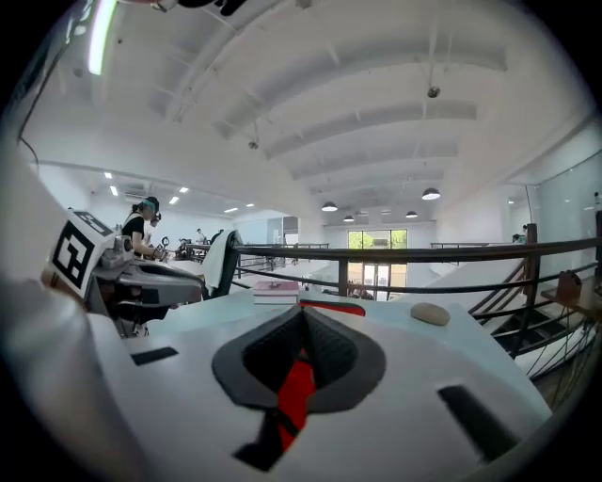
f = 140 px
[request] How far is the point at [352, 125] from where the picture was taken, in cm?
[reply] 270.1 cm
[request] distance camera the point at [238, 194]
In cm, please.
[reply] 352.0 cm
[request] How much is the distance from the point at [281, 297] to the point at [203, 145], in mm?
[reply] 3580 mm
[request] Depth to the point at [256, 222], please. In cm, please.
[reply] 699.4 cm
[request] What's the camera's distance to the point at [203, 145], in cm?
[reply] 243.6 cm
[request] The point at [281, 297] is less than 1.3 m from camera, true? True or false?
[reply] true
